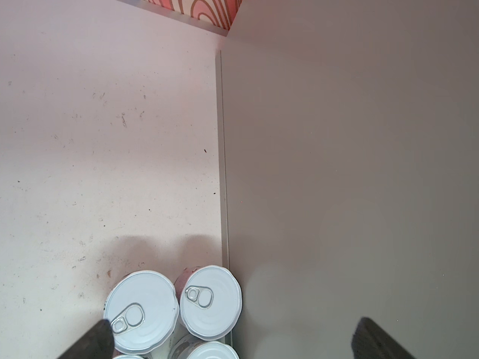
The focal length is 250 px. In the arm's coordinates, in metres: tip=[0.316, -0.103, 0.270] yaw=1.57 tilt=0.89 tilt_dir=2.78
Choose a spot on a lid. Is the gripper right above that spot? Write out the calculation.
Lid: at (141, 306)
Going straight down, the gripper lands at: (153, 308)
Gap right in the picture: about -0.013 m
Gap up in the picture: about 0.003 m
Picture right, in the arm's axes = (cos(yaw), sin(yaw)) = (cos(1.57), sin(1.57)) = (0.001, 1.000)
Picture up, in the arm's axes = (-sin(yaw), cos(yaw)) = (-1.000, 0.001)
Move = gap right * picture right + gap up * picture up = -0.013 * (0.001, 1.000) + 0.003 * (-1.000, 0.001) = (-0.003, -0.013) m
New position = tip + move = (0.316, -0.103) + (-0.003, -0.013) = (0.313, -0.116) m
Distance to move = sqrt((-0.003)^2 + (-0.013)^2) = 0.013 m
Lined up (within 0.02 m)? 0.013 < 0.02, so yes
